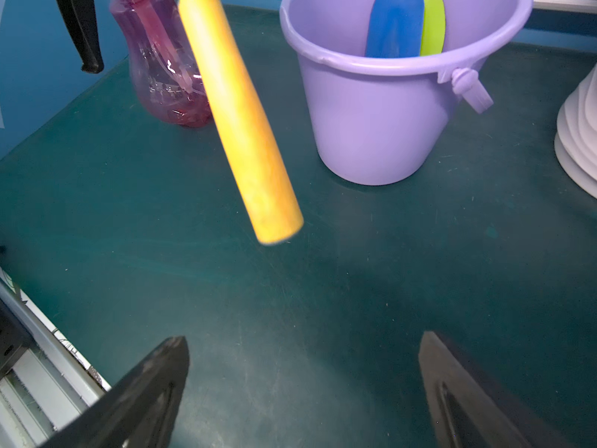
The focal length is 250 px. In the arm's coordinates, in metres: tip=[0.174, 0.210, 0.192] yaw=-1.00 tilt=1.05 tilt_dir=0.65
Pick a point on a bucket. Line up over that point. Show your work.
Bucket: pixel (383, 105)
Spot straight below the gripper: (324, 375)
Error right in the picture ~ 0.066 m
Error up in the picture ~ 0.183 m
Picture right, in the arm's axes = (cos(yaw), sin(yaw)) = (cos(-1.00), sin(-1.00)) = (0.540, -0.841)
Picture up, in the arm's axes = (-sin(yaw), cos(yaw)) = (0.841, 0.540)
Move = error right * picture right + error up * picture up = 0.066 * (0.540, -0.841) + 0.183 * (0.841, 0.540) = (0.190, 0.043) m
Target = tip + move = (0.174, 0.210) + (0.190, 0.043) = (0.364, 0.253) m
Length of the move = sqrt(0.190**2 + 0.043**2) = 0.195 m
Lined up already (within 0.02 m)? 0.195 >= 0.02, so no
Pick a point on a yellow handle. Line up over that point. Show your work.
Yellow handle: pixel (241, 118)
Spot straight below the gripper: (324, 375)
Error right in the picture ~ -0.025 m
Error up in the picture ~ 0.089 m
Picture right, in the arm's axes = (cos(yaw), sin(yaw)) = (cos(-1.00), sin(-1.00)) = (0.540, -0.841)
Picture up, in the arm's axes = (-sin(yaw), cos(yaw)) = (0.841, 0.540)
Move = error right * picture right + error up * picture up = -0.025 * (0.540, -0.841) + 0.089 * (0.841, 0.540) = (0.061, 0.069) m
Target = tip + move = (0.174, 0.210) + (0.061, 0.069) = (0.235, 0.279) m
Length of the move = sqrt(0.061**2 + 0.069**2) = 0.092 m
Lined up already (within 0.02 m)? 0.092 >= 0.02, so no
